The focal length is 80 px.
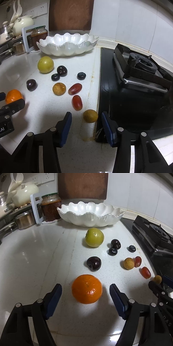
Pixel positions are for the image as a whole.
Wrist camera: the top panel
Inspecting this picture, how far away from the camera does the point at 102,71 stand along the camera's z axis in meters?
0.23

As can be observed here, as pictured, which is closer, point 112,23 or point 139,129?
point 139,129

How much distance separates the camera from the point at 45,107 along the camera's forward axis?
5.51 inches

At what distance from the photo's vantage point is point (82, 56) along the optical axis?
311mm

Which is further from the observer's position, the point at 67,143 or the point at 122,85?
the point at 122,85

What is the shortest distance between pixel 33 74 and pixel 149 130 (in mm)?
334

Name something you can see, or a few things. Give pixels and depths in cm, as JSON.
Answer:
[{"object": "small brown fruit", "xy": [90, 115], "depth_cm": 11.6}, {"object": "stove", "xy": [138, 82], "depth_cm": 19.3}]

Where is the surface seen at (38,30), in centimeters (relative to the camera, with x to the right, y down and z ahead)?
(-25.4, -30.4, 30.3)

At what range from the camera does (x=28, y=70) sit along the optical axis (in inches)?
9.22

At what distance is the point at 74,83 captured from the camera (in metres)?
0.19

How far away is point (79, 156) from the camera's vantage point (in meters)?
0.08

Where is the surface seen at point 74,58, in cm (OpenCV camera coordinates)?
(-4.7, -10.9, 29.9)

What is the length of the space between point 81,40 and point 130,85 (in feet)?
1.24

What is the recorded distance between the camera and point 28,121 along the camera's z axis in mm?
113

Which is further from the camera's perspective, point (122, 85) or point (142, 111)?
point (122, 85)

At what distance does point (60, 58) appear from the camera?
0.30 m

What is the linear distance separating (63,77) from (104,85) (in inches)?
4.24

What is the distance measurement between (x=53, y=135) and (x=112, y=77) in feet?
0.64
